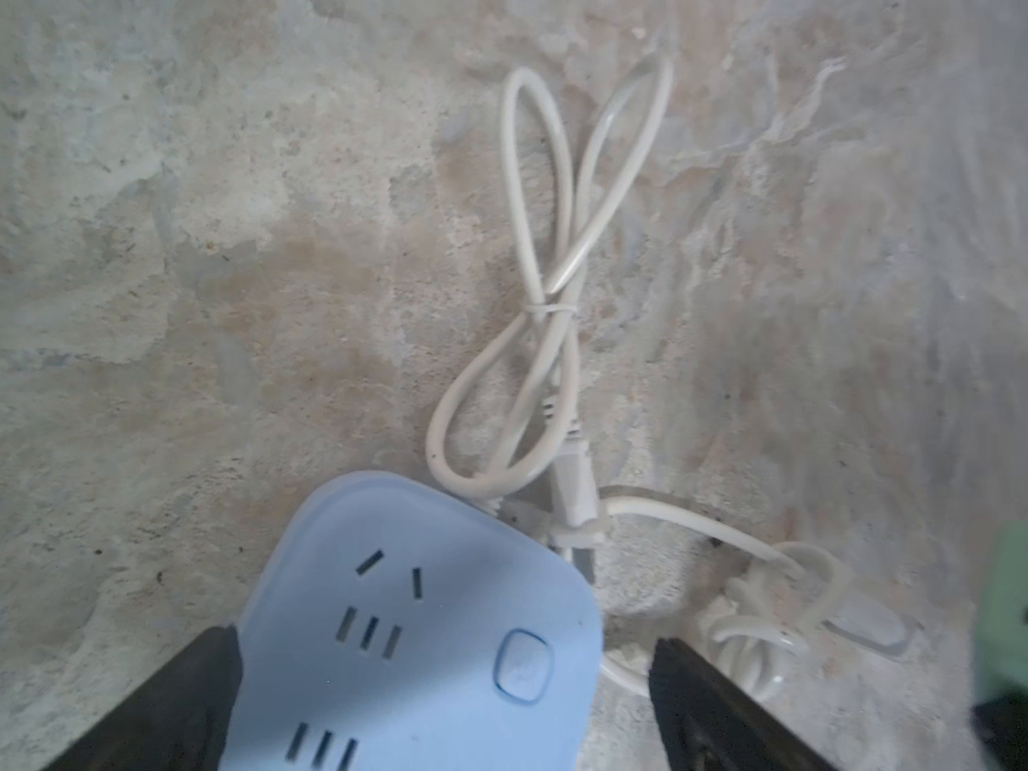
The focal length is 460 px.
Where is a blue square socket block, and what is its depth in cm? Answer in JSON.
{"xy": [420, 627], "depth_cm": 11.8}
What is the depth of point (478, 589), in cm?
12.4
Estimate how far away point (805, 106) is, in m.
0.242
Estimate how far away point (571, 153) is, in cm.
18.8
